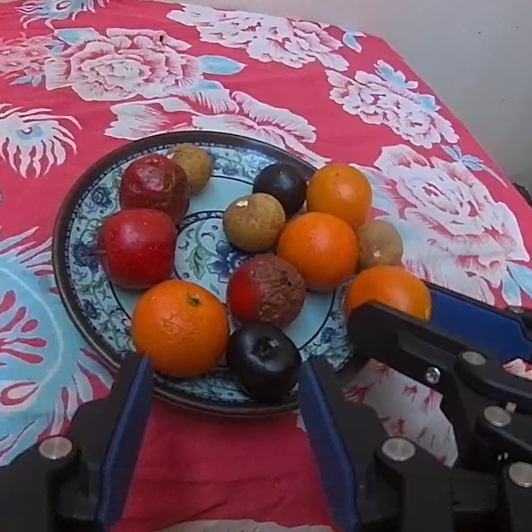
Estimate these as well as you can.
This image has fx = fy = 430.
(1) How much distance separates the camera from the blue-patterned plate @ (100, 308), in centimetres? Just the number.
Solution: 16.0
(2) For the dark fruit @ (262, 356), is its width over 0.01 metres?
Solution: yes
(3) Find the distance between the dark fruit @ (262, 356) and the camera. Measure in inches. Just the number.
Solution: 5.5
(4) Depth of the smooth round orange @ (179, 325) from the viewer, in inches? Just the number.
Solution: 5.4
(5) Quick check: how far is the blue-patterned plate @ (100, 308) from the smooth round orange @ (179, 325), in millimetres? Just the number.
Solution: 40
